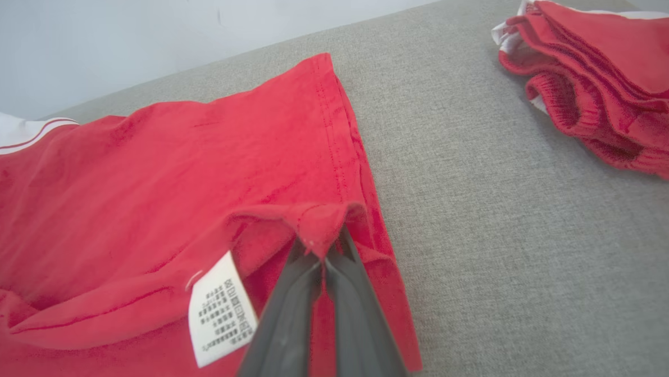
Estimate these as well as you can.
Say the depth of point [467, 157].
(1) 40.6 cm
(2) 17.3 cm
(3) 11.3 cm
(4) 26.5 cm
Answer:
(2) 17.3 cm
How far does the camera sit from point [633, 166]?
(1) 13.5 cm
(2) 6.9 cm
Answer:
(1) 13.5 cm
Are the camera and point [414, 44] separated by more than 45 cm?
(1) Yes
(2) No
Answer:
(2) No
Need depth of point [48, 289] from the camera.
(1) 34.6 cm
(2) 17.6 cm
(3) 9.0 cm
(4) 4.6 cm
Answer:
(2) 17.6 cm
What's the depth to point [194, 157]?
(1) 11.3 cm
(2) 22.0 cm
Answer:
(2) 22.0 cm
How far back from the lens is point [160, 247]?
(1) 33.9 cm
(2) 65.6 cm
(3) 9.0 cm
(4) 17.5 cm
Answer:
(4) 17.5 cm
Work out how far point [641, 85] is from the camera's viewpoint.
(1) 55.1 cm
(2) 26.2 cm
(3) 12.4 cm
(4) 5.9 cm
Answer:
(3) 12.4 cm
